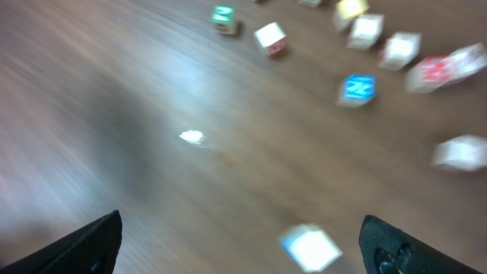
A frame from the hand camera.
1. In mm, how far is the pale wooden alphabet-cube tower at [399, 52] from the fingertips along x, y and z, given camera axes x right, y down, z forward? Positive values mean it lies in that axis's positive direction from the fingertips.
(211, -146, 230)
